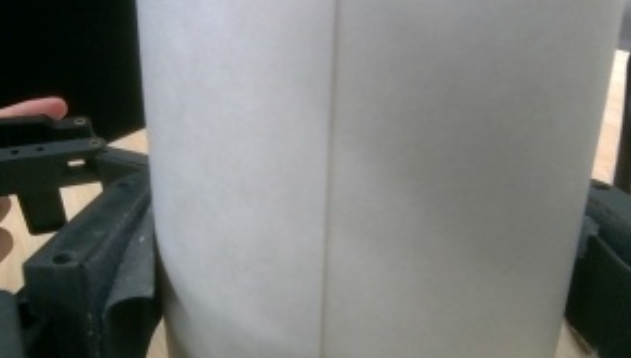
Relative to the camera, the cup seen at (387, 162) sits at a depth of 51 mm.
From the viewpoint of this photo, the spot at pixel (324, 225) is 55 mm away.
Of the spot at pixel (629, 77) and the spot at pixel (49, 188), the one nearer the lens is the spot at pixel (629, 77).
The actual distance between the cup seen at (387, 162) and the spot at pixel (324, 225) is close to 10 mm.
